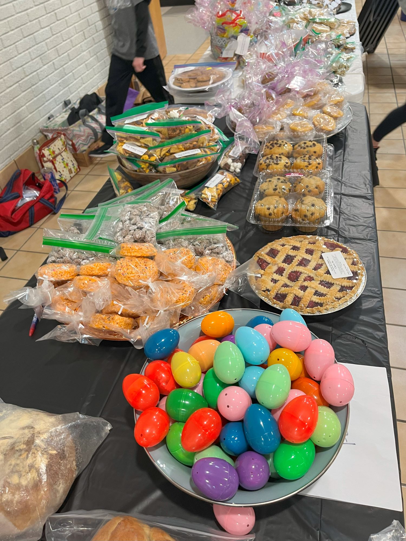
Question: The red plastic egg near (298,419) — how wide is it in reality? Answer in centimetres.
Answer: 4.6cm, roughly.

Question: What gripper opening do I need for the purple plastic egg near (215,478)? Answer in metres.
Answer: 0.048m wide.

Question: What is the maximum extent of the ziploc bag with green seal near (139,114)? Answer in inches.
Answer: 5.7in.

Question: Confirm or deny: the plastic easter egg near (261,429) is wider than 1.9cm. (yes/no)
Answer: yes

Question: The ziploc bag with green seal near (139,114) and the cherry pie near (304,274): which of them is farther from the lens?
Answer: The ziploc bag with green seal is the more distant one.

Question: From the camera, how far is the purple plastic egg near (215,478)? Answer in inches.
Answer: 21.3in from the camera.

